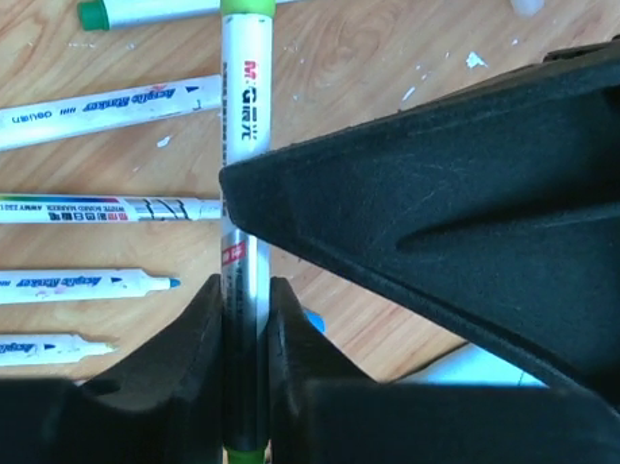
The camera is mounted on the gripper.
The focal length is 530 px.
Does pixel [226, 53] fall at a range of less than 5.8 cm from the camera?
No
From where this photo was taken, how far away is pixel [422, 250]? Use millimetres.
102 mm
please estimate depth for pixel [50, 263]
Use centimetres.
20.9 cm
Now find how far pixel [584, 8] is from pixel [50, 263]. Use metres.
0.305 m
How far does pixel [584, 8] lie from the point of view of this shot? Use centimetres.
29.7 cm
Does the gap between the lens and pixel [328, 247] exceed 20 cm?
No
